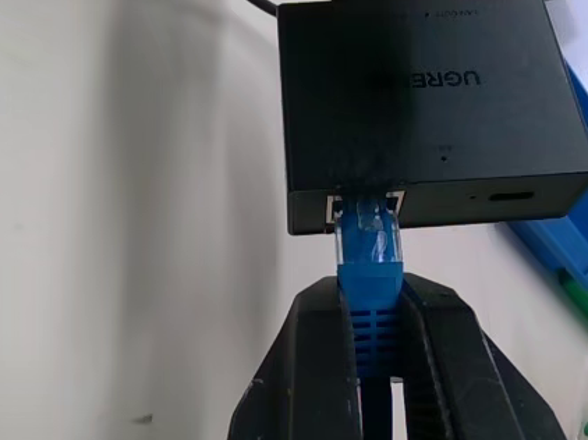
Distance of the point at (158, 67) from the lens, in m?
0.233 metres
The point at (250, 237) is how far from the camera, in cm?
22.8 centimetres
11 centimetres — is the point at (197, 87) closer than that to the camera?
Nope
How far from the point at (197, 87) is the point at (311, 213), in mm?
154 millimetres
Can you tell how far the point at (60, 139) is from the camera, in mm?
184 millimetres
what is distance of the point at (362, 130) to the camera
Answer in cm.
10.8 centimetres
